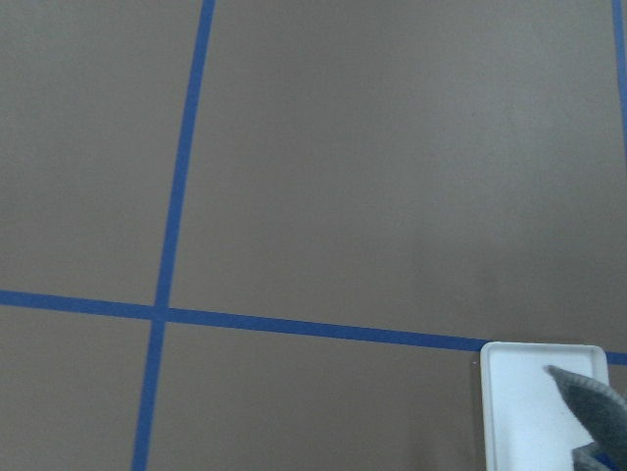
Input: Tell me how far into the scene pixel 295,169 sits, measured from the camera.
Output: 36.6 centimetres
Input: For this image, determine the depth of pixel 155,153.
Output: 34.9 centimetres
Input: Find the depth of pixel 359,288.
Output: 35.4 centimetres
Input: What is the distance between pixel 476,78 and pixel 308,53, measured point to point?
Output: 15.6 centimetres
Input: which of pixel 308,53 and pixel 141,254 does the camera see from farther away
Output: pixel 308,53
